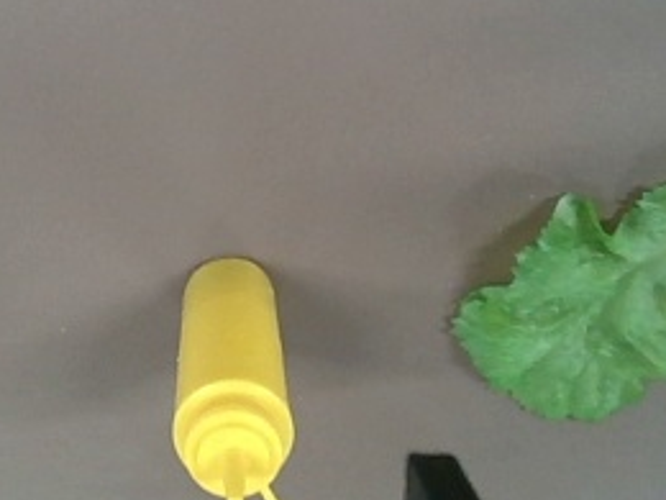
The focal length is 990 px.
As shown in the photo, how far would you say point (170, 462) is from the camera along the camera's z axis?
561 mm

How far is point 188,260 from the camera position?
0.52 metres

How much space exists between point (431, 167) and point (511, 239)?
0.190 feet

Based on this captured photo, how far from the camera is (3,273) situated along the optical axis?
1.663 feet

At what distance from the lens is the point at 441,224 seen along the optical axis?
52.3 centimetres

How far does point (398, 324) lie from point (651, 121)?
164 mm

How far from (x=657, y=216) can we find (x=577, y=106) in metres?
0.07

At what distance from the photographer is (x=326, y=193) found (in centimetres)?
51.0

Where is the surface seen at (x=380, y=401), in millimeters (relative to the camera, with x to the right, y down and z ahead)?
(23, 80, 560)

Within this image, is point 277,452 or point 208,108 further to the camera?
point 208,108

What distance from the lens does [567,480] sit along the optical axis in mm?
591

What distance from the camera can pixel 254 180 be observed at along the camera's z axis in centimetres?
50.3

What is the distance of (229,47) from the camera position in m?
0.47

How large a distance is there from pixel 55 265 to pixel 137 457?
12.1 centimetres

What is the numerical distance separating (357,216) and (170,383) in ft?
0.45

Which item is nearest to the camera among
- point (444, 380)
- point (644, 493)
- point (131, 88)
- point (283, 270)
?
point (131, 88)

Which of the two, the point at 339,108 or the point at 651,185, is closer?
the point at 339,108

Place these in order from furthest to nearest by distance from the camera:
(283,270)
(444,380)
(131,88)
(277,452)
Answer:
(444,380) > (283,270) > (131,88) > (277,452)

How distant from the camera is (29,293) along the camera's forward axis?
0.51 meters

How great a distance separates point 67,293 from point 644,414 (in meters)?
0.32

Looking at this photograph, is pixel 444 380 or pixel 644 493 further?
pixel 644 493

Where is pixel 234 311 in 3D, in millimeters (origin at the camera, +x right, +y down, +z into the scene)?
(-45, 27, 454)

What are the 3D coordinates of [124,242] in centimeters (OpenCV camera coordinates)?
(-10.8, -0.4, 50.7)
